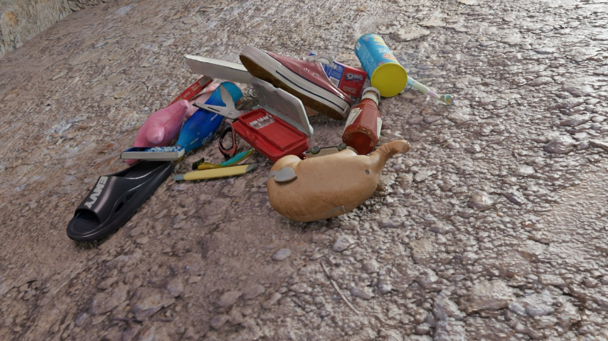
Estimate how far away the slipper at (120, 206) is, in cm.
111.9
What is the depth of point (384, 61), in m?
1.185
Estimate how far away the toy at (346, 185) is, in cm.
88.1
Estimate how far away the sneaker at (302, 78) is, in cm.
113.1
